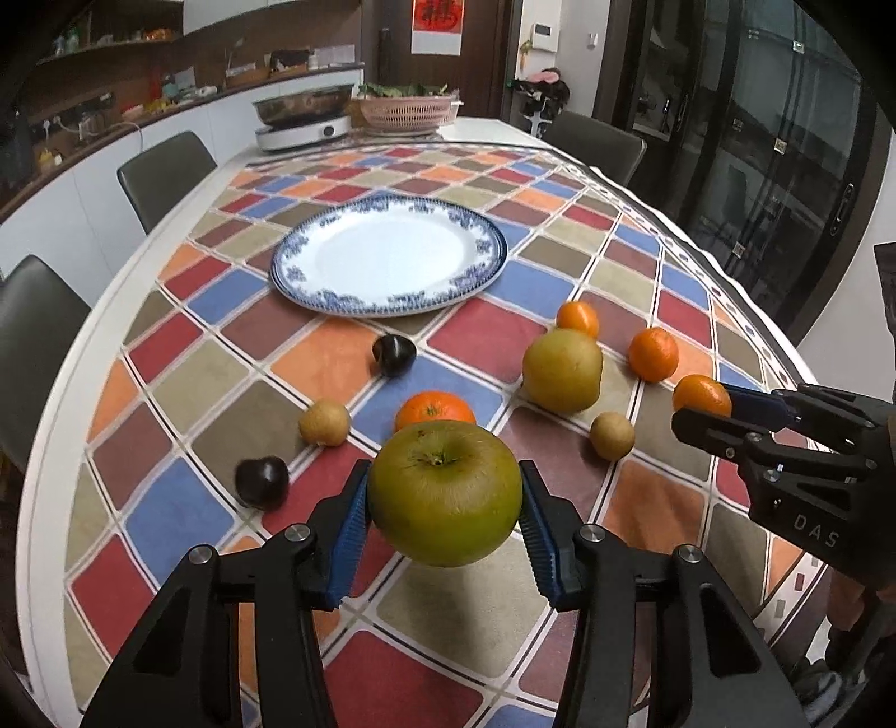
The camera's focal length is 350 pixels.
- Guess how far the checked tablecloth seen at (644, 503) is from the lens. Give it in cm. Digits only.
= 16
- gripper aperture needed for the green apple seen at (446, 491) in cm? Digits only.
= 5
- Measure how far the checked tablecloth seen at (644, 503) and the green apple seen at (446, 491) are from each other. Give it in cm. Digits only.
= 14
